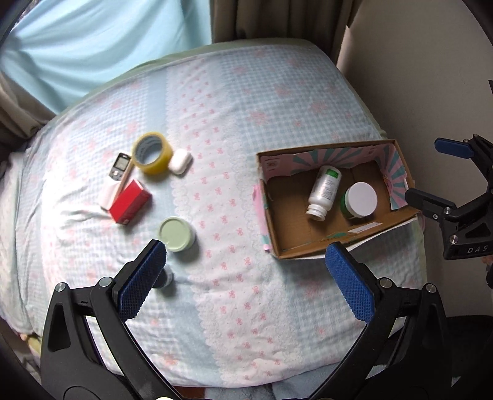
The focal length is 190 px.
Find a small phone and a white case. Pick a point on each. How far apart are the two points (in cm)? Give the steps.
Small phone: at (119, 166), depth ≈ 40.5 cm
White case: at (180, 162), depth ≈ 40.2 cm
Gap across the image ≈ 17.7 cm
Depth gap = 40.5 − 40.2 = 0.3 cm
Distance = √(gap across the image² + depth gap²) = √(17.7² + 0.3²) = 17.7 cm
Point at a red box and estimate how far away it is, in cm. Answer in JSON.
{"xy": [130, 202], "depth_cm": 35.3}
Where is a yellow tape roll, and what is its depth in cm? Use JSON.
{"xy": [152, 153], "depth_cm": 43.1}
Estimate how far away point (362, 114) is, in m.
0.442
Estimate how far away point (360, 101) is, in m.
0.477
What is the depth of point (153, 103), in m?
0.479
